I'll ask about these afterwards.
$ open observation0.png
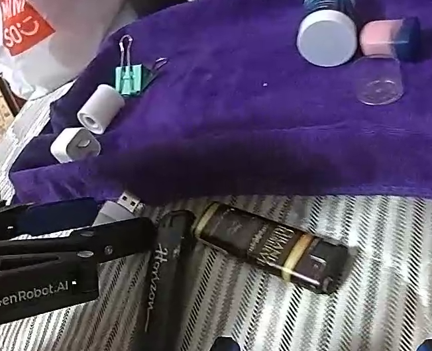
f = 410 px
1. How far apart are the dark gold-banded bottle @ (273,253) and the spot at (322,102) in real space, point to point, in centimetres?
10.3 centimeters
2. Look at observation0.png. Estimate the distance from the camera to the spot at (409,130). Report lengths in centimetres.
14.2 centimeters
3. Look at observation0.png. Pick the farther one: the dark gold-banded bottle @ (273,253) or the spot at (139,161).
the spot at (139,161)
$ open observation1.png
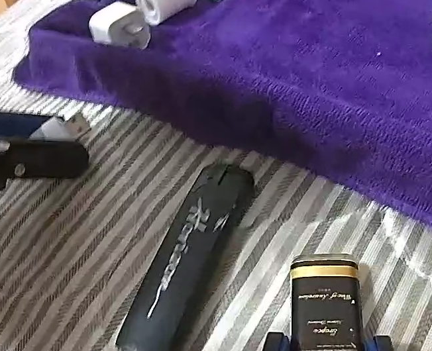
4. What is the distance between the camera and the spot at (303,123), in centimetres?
14.0 centimeters
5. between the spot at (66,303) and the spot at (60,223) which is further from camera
the spot at (60,223)
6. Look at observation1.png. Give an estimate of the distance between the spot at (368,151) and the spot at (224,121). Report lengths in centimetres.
6.2 centimeters
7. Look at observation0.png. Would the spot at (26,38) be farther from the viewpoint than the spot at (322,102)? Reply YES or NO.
YES
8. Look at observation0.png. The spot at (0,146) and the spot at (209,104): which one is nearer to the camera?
the spot at (209,104)
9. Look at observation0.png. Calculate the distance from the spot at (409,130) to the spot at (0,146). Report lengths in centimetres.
53.2 centimeters
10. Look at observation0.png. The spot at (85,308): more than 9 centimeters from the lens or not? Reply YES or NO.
YES
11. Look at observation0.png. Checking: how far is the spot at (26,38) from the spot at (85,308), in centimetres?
35.4 centimeters
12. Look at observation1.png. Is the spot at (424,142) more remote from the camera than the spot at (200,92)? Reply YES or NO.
NO
